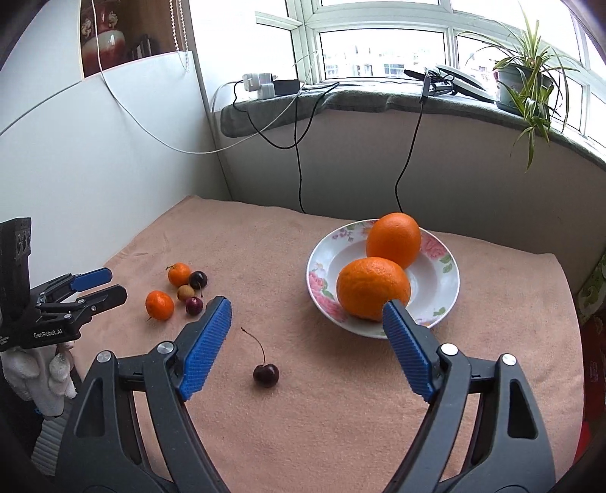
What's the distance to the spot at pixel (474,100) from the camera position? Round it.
Close to 36 centimeters.
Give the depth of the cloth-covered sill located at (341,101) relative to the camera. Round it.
About 39 centimeters from the camera.
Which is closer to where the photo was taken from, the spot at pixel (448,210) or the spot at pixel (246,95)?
The spot at pixel (448,210) is closer.
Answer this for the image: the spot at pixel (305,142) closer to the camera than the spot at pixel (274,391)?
Nope.
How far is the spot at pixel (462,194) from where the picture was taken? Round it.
Roughly 39 centimeters from the viewpoint.
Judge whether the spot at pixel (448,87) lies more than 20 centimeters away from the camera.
Yep.
